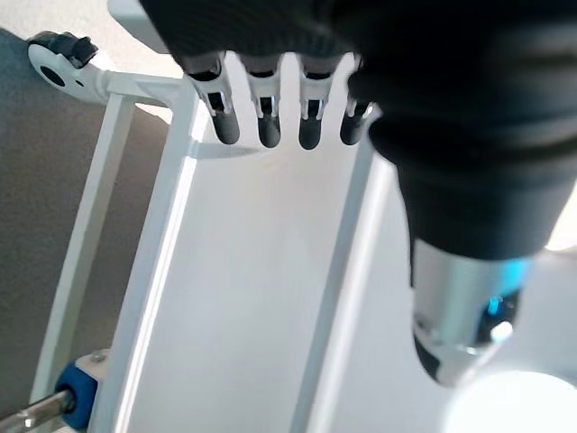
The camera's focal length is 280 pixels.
<question>What's the z-distance of pixel 248,366 from the camera? Roughly is fine.</question>
<answer>19 cm</answer>
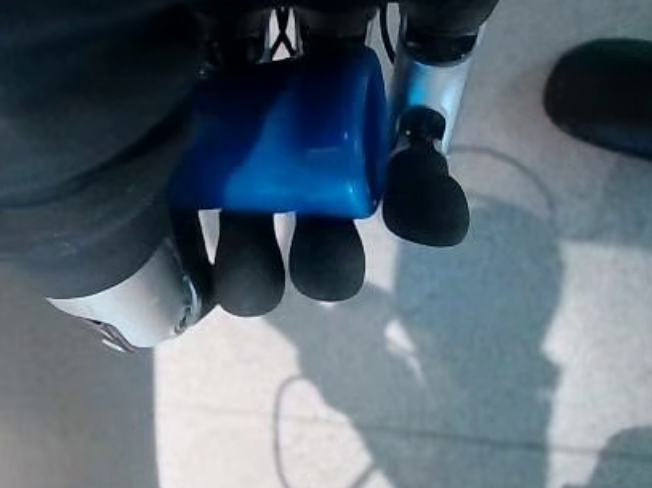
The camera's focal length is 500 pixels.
<question>What's the z-distance of pixel 40,210 from the camera? Roughly is fine.</question>
<answer>7 cm</answer>
